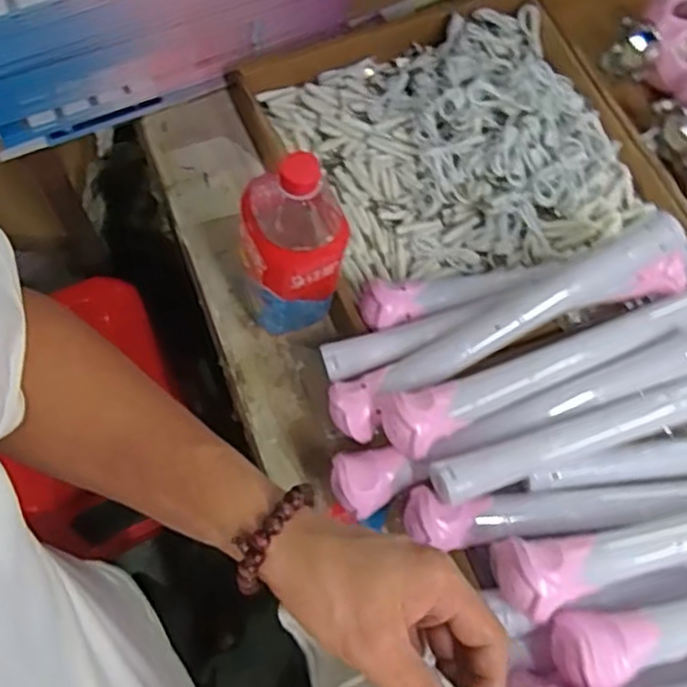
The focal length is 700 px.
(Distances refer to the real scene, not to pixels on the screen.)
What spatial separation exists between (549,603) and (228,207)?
0.470m

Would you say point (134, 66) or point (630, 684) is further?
point (134, 66)

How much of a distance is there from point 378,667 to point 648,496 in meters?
0.338

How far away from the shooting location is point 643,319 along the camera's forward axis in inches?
23.99

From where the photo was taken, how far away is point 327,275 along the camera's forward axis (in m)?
0.582

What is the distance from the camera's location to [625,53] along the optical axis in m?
0.813

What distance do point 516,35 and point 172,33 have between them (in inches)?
15.09

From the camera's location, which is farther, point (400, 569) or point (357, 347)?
point (357, 347)

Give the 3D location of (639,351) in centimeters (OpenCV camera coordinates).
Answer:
(23.3, 0.5, 59.9)

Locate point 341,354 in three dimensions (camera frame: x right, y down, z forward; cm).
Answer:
(-0.4, 0.9, 61.5)

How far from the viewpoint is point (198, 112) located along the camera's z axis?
76.6 cm

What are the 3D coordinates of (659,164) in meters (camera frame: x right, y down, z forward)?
(0.315, -0.183, 0.752)

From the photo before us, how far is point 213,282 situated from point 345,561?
437mm

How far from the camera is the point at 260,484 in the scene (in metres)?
0.348

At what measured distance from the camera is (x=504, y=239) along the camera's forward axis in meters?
0.708

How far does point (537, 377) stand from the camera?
0.586 metres

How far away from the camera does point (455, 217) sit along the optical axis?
2.376 feet

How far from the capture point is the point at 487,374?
58.9cm

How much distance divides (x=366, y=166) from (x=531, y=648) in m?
0.468

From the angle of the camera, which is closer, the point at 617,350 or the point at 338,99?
the point at 617,350

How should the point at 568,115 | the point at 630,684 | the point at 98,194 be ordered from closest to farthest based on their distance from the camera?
1. the point at 630,684
2. the point at 568,115
3. the point at 98,194

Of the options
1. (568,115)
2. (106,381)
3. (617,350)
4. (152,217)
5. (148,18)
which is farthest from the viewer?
(152,217)

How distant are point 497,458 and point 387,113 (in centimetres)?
39.9
